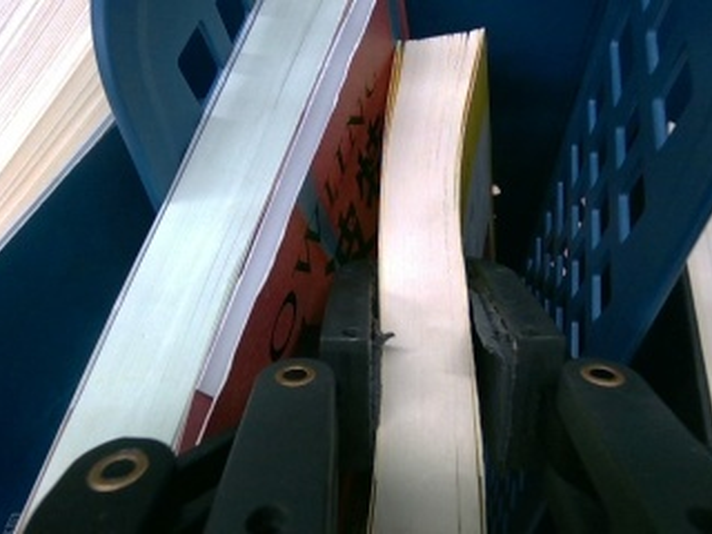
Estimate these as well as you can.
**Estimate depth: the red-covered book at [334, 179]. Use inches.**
about 3.6 inches

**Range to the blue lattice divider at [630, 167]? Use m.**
about 0.090 metres

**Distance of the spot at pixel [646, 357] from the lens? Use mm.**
about 103 millimetres

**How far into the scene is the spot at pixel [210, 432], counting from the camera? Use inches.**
about 2.5 inches

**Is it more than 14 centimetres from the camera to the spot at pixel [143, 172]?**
nope

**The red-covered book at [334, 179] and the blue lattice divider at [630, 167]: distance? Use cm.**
about 5.7 centimetres

